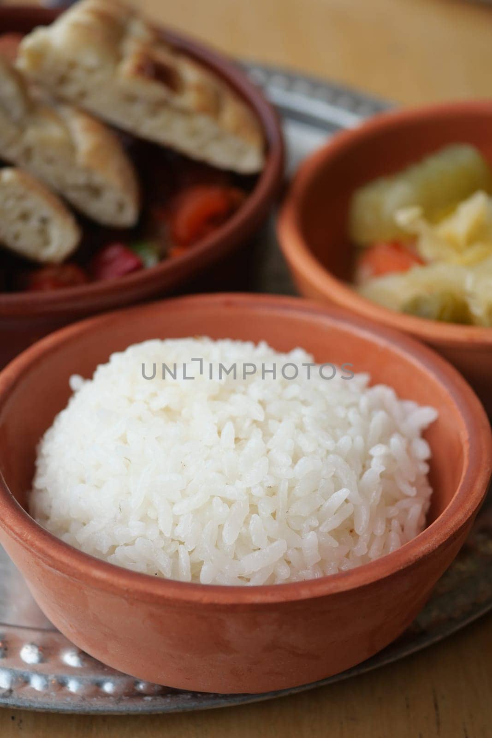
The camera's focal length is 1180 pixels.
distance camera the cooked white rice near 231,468 30.7 centimetres
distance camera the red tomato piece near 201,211 39.7 centimetres
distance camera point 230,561 29.6 centimetres
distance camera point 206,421 31.8 centimetres
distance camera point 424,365 34.2 centimetres
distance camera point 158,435 31.6 centimetres
